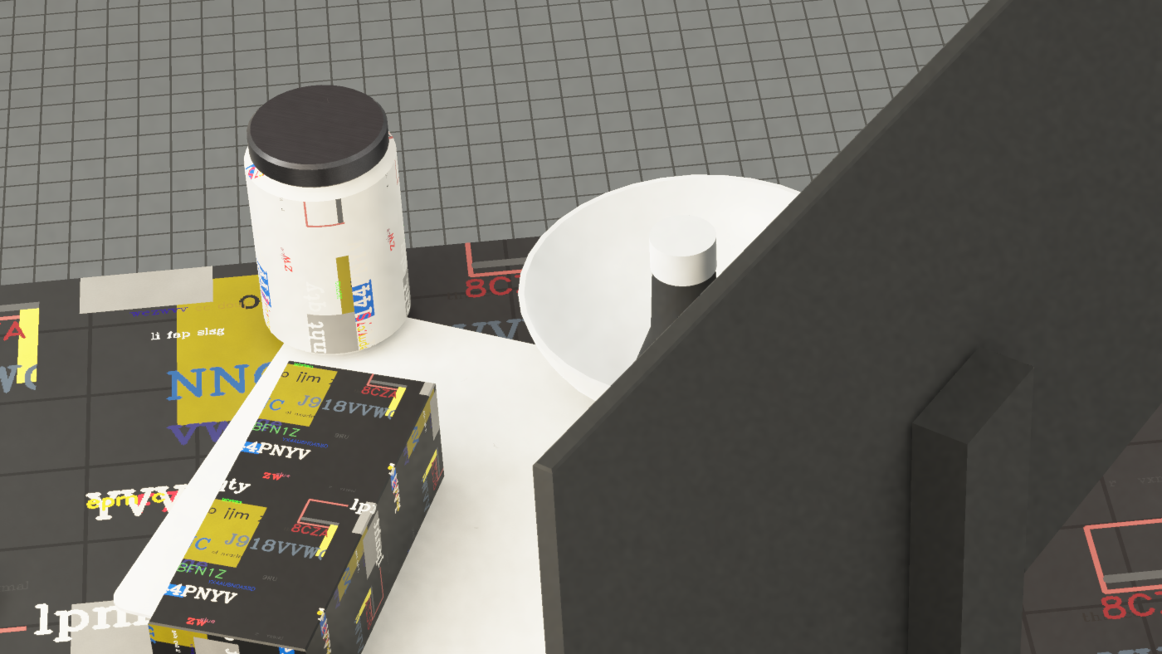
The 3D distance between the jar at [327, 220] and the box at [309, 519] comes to 0.19 m.
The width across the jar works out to 0.08 m.
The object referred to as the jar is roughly 0.14 m long.
